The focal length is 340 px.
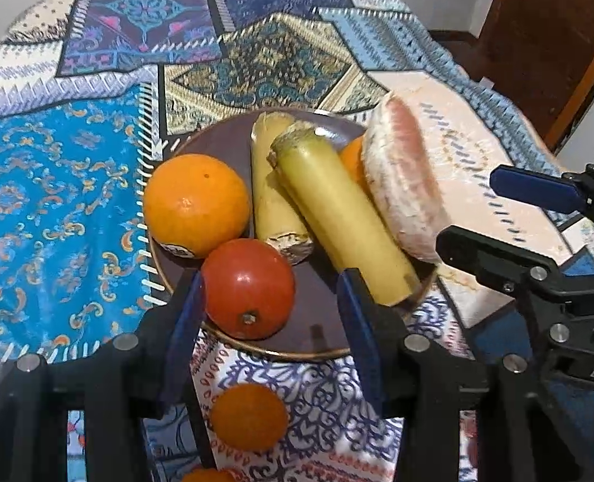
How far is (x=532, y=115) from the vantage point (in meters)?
1.514

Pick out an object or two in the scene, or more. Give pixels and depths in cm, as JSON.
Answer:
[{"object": "cloth", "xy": [21, 193], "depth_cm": 19.7}, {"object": "tomato", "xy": [247, 287], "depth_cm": 15.5}]

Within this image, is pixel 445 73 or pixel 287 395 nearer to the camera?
pixel 287 395

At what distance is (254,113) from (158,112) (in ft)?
0.299

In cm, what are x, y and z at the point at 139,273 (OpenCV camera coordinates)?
(-9.4, 2.2, 19.1)

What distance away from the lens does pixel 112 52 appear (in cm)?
30.4

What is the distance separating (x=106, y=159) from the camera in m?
0.228

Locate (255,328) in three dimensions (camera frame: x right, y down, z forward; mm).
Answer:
(-20, 42, 161)

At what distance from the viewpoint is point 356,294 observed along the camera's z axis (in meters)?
0.103

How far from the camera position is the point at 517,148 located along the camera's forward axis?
1.041 feet

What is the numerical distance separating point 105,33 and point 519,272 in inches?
17.67

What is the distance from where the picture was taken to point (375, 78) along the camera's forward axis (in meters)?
0.354

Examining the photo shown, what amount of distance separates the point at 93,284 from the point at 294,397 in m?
0.131

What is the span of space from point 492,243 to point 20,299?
0.260 metres

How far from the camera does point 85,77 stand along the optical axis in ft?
0.929

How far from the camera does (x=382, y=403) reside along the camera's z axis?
0.070 meters

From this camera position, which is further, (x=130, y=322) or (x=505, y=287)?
(x=130, y=322)

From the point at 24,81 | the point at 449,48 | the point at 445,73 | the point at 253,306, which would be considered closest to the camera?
the point at 253,306
